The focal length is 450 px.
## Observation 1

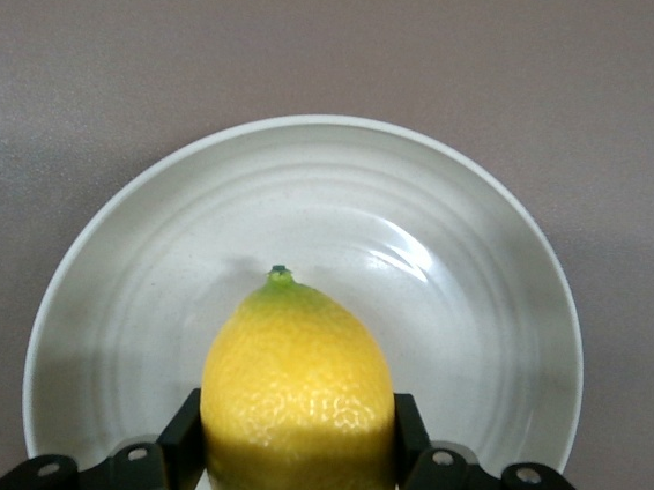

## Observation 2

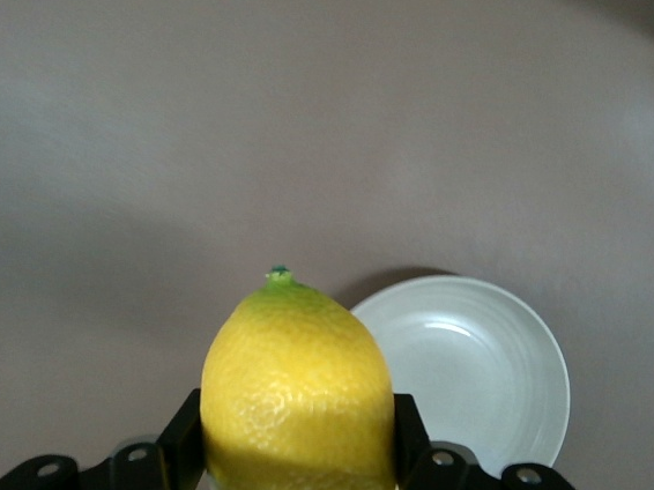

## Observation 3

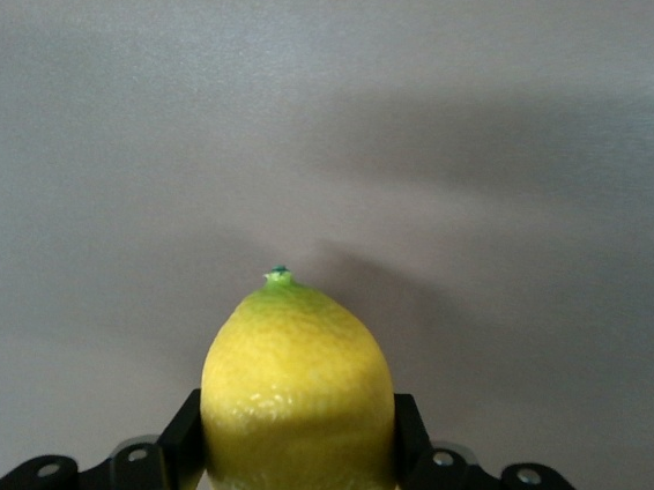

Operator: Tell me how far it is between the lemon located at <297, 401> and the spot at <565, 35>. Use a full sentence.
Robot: Taking depth into account, the lemon located at <297, 401> and the spot at <565, 35> are 151 millimetres apart.
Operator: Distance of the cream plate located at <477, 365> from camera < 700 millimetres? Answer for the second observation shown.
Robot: yes
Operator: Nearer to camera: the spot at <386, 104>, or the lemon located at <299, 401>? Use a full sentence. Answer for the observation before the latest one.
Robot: Between the spot at <386, 104> and the lemon located at <299, 401>, the one that comes first in depth is the lemon located at <299, 401>.
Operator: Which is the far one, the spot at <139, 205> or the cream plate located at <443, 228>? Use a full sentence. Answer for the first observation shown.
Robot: Of the spot at <139, 205> and the cream plate located at <443, 228>, the camera is farther from the cream plate located at <443, 228>.
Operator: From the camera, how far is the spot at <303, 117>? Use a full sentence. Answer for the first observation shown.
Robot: The camera is separated from the spot at <303, 117> by 143 millimetres.
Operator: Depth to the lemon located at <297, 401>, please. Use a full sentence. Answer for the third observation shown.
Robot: In camera coordinates, the lemon located at <297, 401> has a depth of 121 millimetres.
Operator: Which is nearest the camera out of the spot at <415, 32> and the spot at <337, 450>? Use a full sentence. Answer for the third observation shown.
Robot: Checking the spot at <415, 32> against the spot at <337, 450>, the one with less depth is the spot at <337, 450>.
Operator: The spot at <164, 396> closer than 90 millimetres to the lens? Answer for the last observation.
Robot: no
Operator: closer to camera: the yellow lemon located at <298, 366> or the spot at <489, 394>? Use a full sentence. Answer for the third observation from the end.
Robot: Weighing the yellow lemon located at <298, 366> against the spot at <489, 394> for camera distance, the nearer is the yellow lemon located at <298, 366>.
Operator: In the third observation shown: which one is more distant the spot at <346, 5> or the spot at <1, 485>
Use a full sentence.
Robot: Measured from the camera, the farther of the spot at <346, 5> and the spot at <1, 485> is the spot at <346, 5>.
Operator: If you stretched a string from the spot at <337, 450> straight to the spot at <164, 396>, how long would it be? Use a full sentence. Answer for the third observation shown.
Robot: From the spot at <337, 450> to the spot at <164, 396> it is 138 millimetres.
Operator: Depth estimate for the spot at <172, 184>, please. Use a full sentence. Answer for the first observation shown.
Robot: Seen from the camera, the spot at <172, 184> lies at a depth of 148 millimetres.
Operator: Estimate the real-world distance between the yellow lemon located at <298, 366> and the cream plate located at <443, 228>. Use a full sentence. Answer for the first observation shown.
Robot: The actual distance between the yellow lemon located at <298, 366> and the cream plate located at <443, 228> is close to 78 millimetres.
